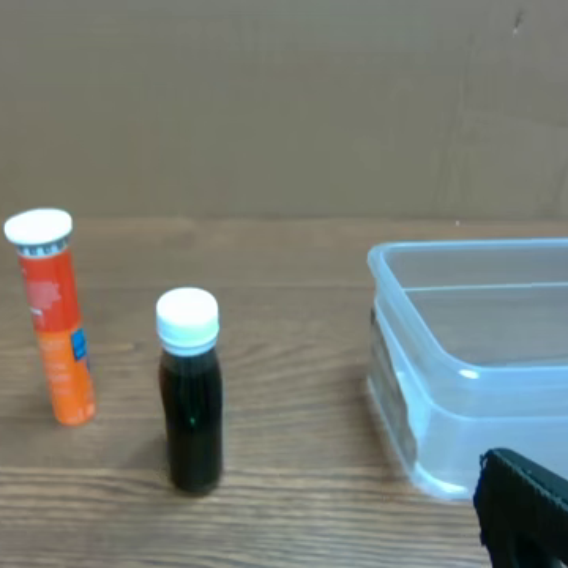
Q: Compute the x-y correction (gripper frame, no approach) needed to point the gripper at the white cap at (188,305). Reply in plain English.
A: Move 2.0 cm to the left and 4.4 cm down.
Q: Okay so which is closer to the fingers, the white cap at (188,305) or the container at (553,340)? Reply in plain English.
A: It's the white cap that's closer.
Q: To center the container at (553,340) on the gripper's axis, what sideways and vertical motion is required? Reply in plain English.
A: Aligning the claw with the container at (553,340) in the end effector's frame takes 23.8 cm to the right and 12.9 cm down.
